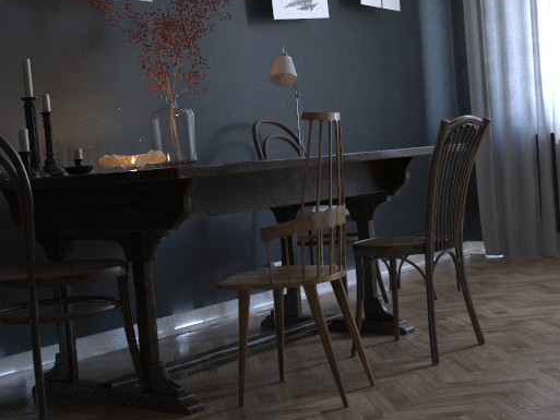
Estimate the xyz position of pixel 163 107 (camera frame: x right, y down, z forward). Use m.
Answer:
(-0.51, -0.45, 4.24)

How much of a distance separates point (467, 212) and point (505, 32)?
3.91 ft

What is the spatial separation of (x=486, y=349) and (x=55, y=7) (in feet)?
6.87

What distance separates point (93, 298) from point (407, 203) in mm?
3094

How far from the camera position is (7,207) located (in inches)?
141

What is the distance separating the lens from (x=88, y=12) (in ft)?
12.9

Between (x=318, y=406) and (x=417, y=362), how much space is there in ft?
1.92

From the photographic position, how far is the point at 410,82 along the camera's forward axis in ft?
19.3

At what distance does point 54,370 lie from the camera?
127 inches

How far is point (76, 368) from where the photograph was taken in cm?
318

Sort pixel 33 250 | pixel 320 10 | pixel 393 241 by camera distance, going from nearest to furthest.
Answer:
pixel 33 250, pixel 393 241, pixel 320 10

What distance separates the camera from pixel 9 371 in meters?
3.55

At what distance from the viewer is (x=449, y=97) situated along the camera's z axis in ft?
20.5

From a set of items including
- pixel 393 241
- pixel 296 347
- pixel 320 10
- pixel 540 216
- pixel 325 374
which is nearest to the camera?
pixel 325 374

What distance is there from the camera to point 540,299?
4.34m

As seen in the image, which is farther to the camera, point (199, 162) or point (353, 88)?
point (353, 88)

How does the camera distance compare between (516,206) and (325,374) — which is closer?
(325,374)

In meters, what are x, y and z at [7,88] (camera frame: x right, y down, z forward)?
(-1.02, -0.45, 3.61)

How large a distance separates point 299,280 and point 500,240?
355cm

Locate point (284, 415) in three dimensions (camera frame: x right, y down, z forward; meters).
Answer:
(0.01, 0.58, 2.74)

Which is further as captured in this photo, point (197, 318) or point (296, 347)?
point (197, 318)

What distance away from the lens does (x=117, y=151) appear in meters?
4.03

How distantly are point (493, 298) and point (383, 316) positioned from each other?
0.86m
